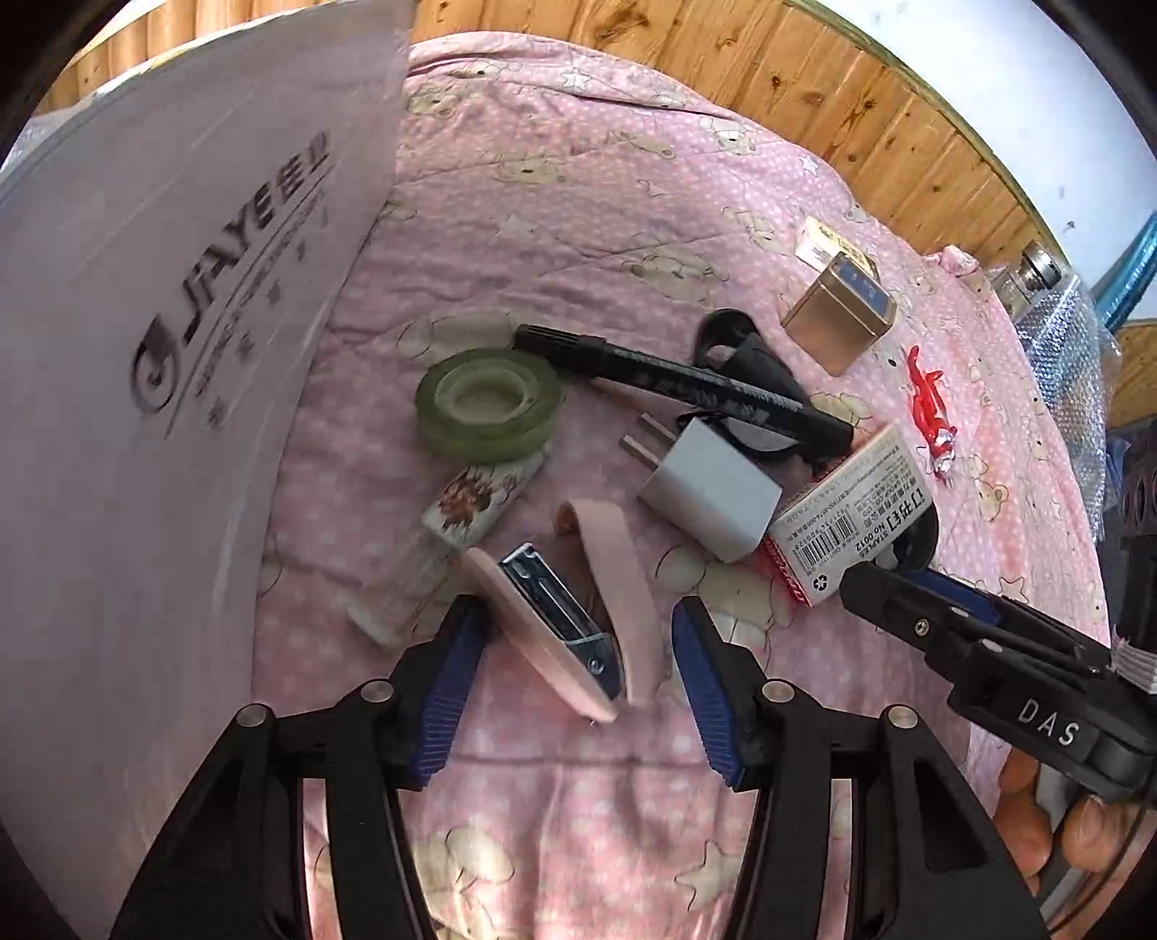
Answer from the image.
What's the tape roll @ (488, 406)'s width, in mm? I'd say 46 millimetres.
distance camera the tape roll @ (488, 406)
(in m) It's 0.141 metres away.
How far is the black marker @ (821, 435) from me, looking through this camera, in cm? The black marker @ (821, 435) sits about 16.0 centimetres away.
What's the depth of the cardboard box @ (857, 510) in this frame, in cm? The cardboard box @ (857, 510) sits about 13.8 centimetres away.
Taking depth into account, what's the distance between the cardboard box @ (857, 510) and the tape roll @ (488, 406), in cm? Looks like 13.5 centimetres.
